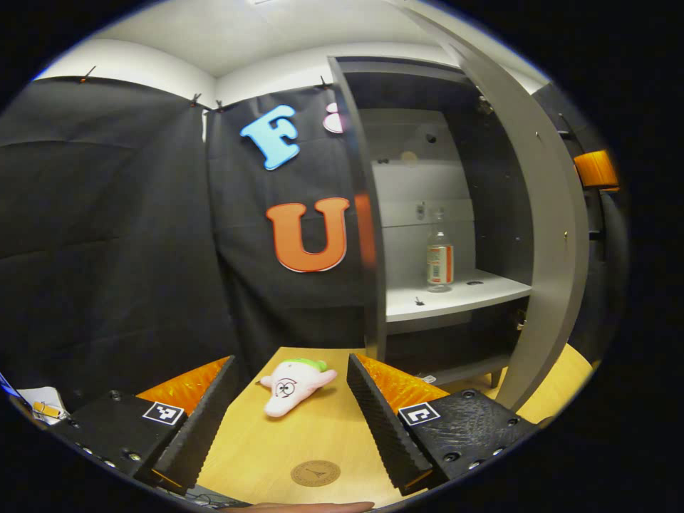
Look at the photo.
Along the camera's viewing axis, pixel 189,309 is 26in out.
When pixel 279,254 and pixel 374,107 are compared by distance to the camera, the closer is pixel 374,107.
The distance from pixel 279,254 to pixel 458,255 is 25in.
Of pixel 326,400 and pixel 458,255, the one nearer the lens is pixel 326,400.
